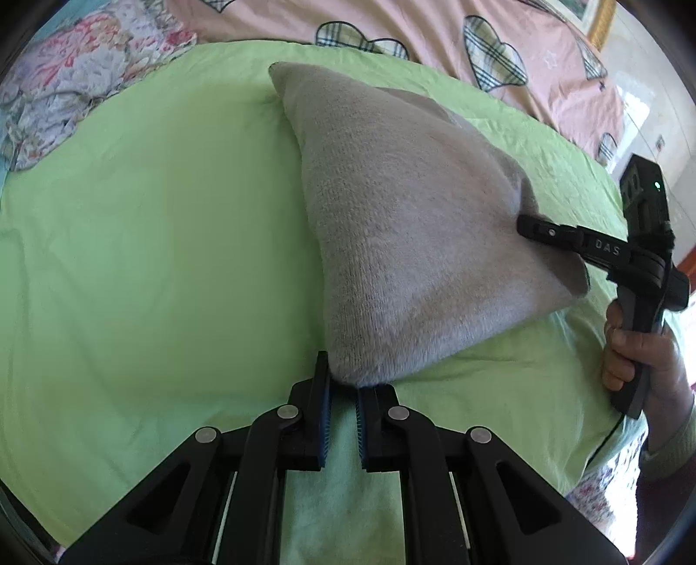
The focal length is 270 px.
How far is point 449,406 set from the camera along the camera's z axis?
0.383 ft

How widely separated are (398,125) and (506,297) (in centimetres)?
12.6

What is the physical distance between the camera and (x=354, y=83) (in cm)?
17.3

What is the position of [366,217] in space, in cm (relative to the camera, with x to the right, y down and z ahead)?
(1.1, -3.4, 11.6)

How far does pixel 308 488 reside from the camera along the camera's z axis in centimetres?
8.8

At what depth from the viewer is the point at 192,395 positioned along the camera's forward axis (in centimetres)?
9.7

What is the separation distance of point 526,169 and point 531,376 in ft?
1.25

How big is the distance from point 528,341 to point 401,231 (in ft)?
0.41

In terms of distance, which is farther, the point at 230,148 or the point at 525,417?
the point at 230,148

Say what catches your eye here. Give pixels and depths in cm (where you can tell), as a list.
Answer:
- green sheet (152,243): 12.8 cm
- pink heart-print quilt (413,26)
- grey knit garment (404,226): 12.0 cm

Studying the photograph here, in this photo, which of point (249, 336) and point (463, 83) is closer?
point (249, 336)

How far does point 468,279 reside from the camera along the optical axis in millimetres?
123

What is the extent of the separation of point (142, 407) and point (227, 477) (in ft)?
0.20

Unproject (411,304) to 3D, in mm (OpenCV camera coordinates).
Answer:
(29, 5, 108)

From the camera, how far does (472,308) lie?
0.12 m

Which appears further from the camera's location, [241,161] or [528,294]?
[241,161]

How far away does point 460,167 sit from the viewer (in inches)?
5.95

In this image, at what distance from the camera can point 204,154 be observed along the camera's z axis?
17.8cm
